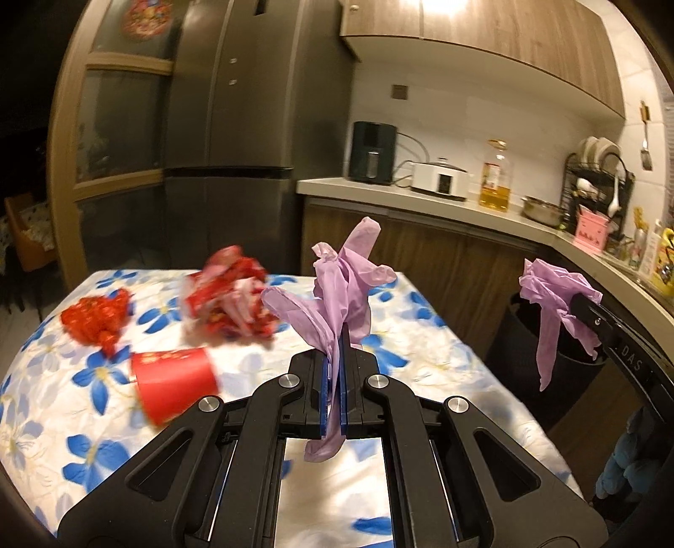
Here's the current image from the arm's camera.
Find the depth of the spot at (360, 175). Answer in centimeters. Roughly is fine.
113 centimeters
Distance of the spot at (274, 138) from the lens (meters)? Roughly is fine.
0.78 meters
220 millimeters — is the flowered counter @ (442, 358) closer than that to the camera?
no
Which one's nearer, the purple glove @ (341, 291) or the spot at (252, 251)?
the purple glove @ (341, 291)
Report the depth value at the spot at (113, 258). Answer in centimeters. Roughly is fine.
91 centimeters
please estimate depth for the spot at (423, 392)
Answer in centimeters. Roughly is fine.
27 centimeters
